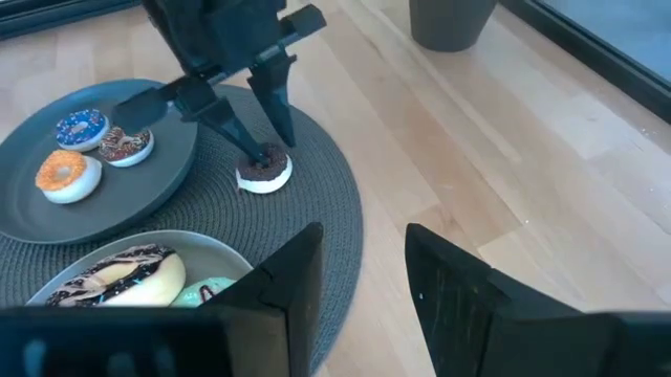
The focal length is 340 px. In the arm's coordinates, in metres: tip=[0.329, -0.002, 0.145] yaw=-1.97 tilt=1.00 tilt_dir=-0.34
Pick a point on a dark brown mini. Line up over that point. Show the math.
Dark brown mini: at (262, 169)
Where the gripper would land: (372, 349)
Gap right in the picture ≈ -0.090 m
Gap up in the picture ≈ 0.146 m
Picture right, in the arm's axes = (cos(yaw), sin(yaw)) = (cos(-1.97), sin(-1.97)) = (-0.389, -0.921)
Picture up, in the arm's axes = (-sin(yaw), cos(yaw)) = (0.921, -0.389)
Move = gap right · picture right + gap up · picture up = -0.090 · (-0.389, -0.921) + 0.146 · (0.921, -0.389) = (0.169, 0.026) m
Goal = tip + move = (0.329, -0.002) + (0.169, 0.026) = (0.498, 0.024) m
Length of the move = √(0.169² + 0.026²) = 0.171 m
Lined up to begin with (within 0.02 m)? 0.171 ≥ 0.02, so no
